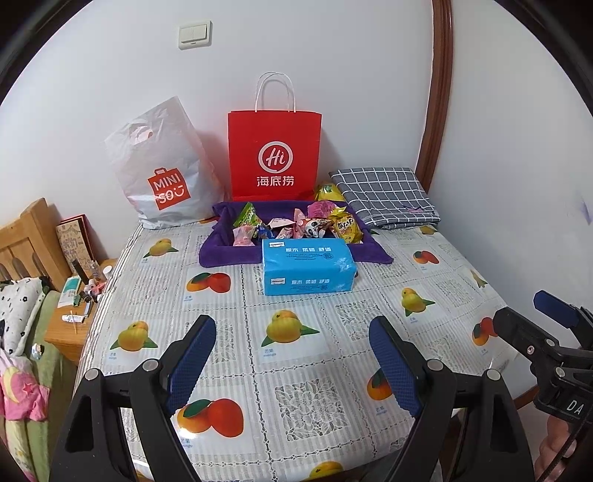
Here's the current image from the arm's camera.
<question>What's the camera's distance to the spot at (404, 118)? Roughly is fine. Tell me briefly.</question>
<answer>617 mm, roughly.</answer>
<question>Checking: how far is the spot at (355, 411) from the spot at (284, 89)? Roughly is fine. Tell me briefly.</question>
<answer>Just about 720 mm.</answer>
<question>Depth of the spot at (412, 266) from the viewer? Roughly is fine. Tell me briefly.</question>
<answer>It's 466 mm away.</answer>
